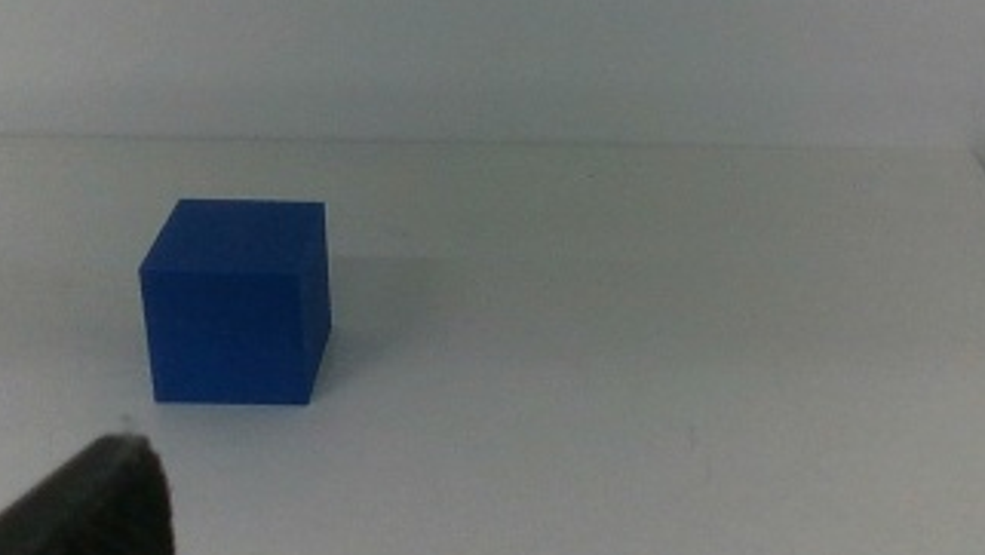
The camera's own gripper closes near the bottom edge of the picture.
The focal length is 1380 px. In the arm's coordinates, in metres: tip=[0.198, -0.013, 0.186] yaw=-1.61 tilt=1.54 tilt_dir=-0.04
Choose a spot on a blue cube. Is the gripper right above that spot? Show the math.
Blue cube: at (240, 302)
Spot straight below the gripper: below the picture
Error right in the picture ≈ -0.095 m
Error up in the picture ≈ 0.293 m
Picture right, in the arm's axes = (cos(yaw), sin(yaw)) = (cos(-1.61), sin(-1.61)) = (-0.039, -0.999)
Picture up, in the arm's axes = (-sin(yaw), cos(yaw)) = (0.999, -0.039)
Move = error right × picture right + error up × picture up = -0.095 × (-0.039, -0.999) + 0.293 × (0.999, -0.039) = (0.296, 0.083) m
Goal = tip + move = (0.198, -0.013) + (0.296, 0.083) = (0.494, 0.070) m
Length of the move = √(0.296² + 0.083²) = 0.307 m
Lined up (within 0.02 m)? 0.307 ≥ 0.02, so no
